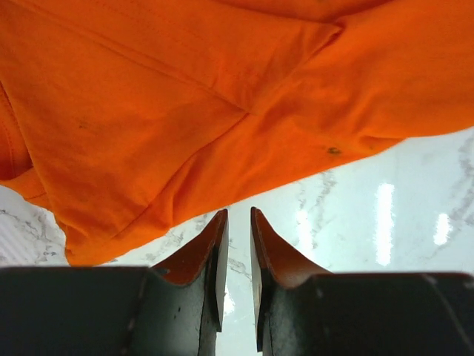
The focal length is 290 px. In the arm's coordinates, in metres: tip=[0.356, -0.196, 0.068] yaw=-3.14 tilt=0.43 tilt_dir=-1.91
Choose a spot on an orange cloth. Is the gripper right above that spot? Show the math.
Orange cloth: at (150, 114)
Where the gripper would land: (226, 171)
Offset right in the image ≈ -0.044 m
Offset up in the image ≈ 0.041 m
Image right, in the arm's axes = (cos(yaw), sin(yaw)) = (cos(-3.14), sin(-3.14)) = (-1.000, -0.002)
Image up, in the arm's axes = (-sin(yaw), cos(yaw)) = (0.002, -1.000)
Move = offset right × image right + offset up × image up = -0.044 × (-1.000, -0.002) + 0.041 × (0.002, -1.000) = (0.044, -0.041) m
New position = tip + move = (0.356, -0.196) + (0.044, -0.041) = (0.400, -0.237) m
Distance to move = √(0.044² + (-0.041)²) = 0.060 m
Lined up (within 0.02 m)? 0.060 ≥ 0.02, so no
